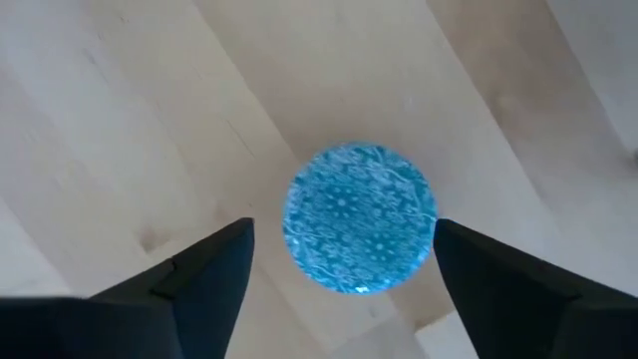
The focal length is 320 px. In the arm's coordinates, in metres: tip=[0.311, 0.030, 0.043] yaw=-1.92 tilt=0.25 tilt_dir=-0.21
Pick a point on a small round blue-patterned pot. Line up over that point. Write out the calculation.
Small round blue-patterned pot: at (359, 219)
Where the gripper would land: (346, 221)
Gap right in the image ≈ 0.004 m
Gap up in the image ≈ 0.000 m
Image right, in the arm's axes = (cos(yaw), sin(yaw)) = (cos(-1.92), sin(-1.92)) = (-0.342, -0.940)
Image up, in the arm's axes = (-sin(yaw), cos(yaw)) = (0.940, -0.342)
Move = gap right × image right + gap up × image up = 0.004 × (-0.342, -0.940) + 0.000 × (0.940, -0.342) = (-0.001, -0.004) m
Target = tip + move = (0.311, 0.030) + (-0.001, -0.004) = (0.310, 0.026) m
Distance to move = √((-0.001)² + (-0.004)²) = 0.004 m
Lined up to begin with (within 0.02 m)? 0.004 < 0.02, so yes
